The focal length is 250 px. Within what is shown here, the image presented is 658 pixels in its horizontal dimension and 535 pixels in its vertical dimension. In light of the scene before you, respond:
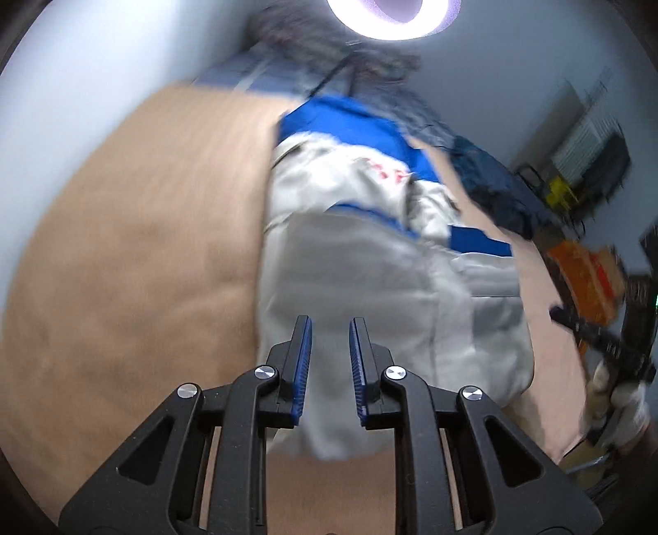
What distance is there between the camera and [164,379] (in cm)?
13.8

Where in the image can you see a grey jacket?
(370,264)

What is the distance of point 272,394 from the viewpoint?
7.1cm

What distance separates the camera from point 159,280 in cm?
17.9

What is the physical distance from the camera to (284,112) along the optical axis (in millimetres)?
424

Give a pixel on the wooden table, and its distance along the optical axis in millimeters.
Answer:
(144, 247), 185 millimeters

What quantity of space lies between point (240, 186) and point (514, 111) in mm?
2321

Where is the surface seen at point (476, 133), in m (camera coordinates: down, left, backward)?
(-1.049, -1.203, -1.639)

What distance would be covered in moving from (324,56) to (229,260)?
3.531 feet

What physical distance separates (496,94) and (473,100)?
240mm

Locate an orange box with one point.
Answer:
(583, 272)

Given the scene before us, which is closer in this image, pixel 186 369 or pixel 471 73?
pixel 186 369

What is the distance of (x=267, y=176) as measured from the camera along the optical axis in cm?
30.2

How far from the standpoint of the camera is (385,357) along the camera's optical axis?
90 millimetres

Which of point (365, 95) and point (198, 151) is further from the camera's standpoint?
point (365, 95)

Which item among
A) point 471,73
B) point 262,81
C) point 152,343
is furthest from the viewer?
point 471,73

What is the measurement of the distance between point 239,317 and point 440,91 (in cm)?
187.1

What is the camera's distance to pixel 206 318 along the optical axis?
17.9 centimetres

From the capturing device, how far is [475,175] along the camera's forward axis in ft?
1.614

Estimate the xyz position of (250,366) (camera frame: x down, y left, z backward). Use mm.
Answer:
(79, 61, -172)
